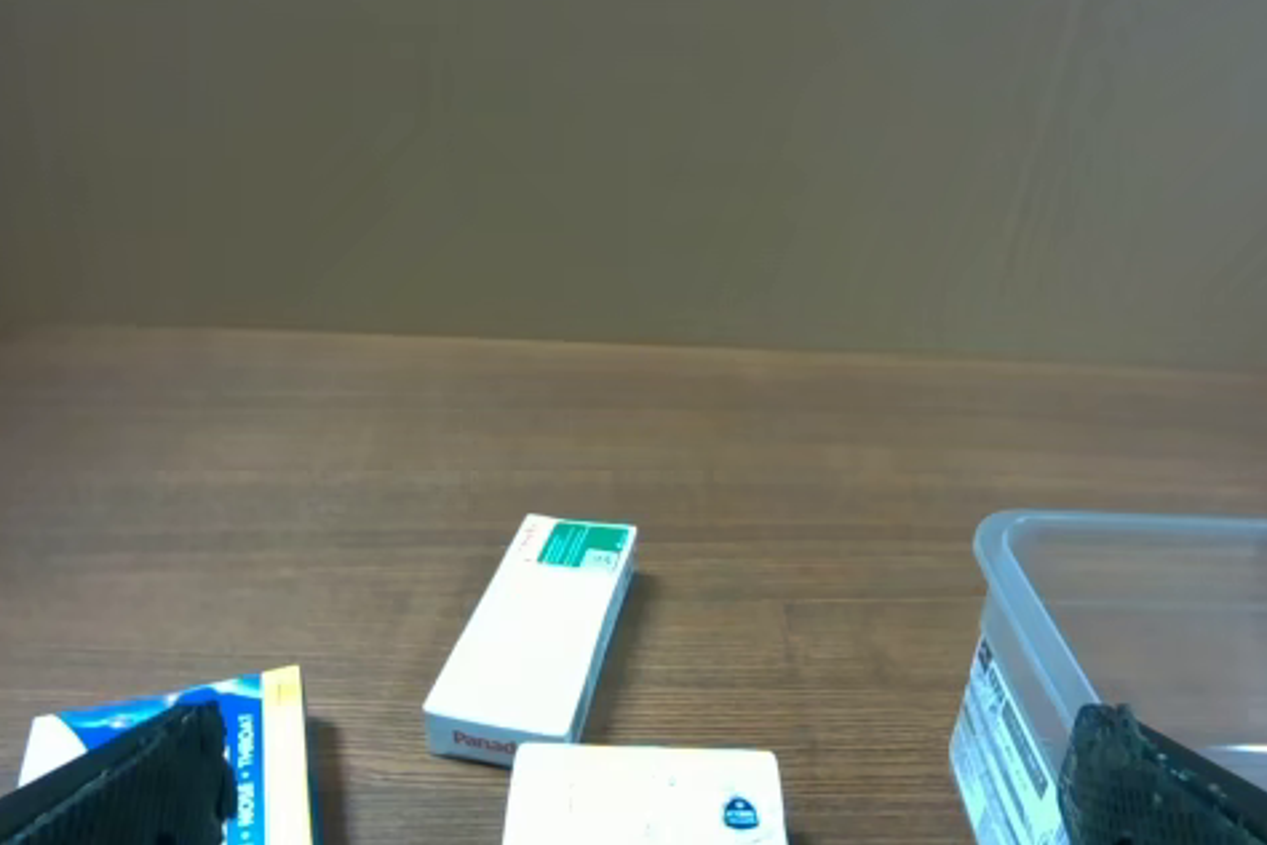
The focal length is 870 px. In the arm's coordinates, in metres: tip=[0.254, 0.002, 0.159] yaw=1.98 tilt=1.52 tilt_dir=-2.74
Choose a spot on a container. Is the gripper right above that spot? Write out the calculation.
Container: at (1185, 680)
Spot straight below the gripper: below the picture
Error right in the picture: about 0.200 m
Error up in the picture: about 0.159 m
Picture right, in the arm's axes = (cos(yaw), sin(yaw)) = (cos(1.98), sin(1.98)) = (-0.398, 0.917)
Picture up, in the arm's axes = (-sin(yaw), cos(yaw)) = (-0.917, -0.398)
Move = error right * picture right + error up * picture up = 0.200 * (-0.398, 0.917) + 0.159 * (-0.917, -0.398) = (-0.225, 0.120) m
Goal = tip + move = (0.254, 0.002) + (-0.225, 0.120) = (0.029, 0.122) m
Distance to move = sqrt((-0.225)^2 + 0.120^2) = 0.255 m
Lined up (within 0.02 m)? 0.255 >= 0.02, so no
